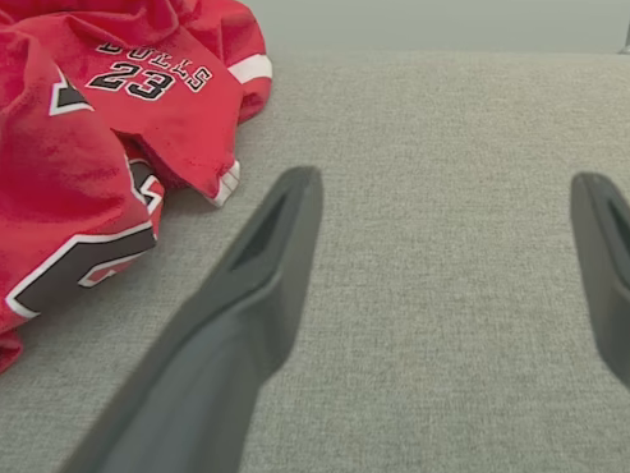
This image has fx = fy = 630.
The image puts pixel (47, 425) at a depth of 246 mm.
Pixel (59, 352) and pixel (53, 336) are 9 mm apart.
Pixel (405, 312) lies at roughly 262 mm from the camera.
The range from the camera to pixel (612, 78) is 421 mm.
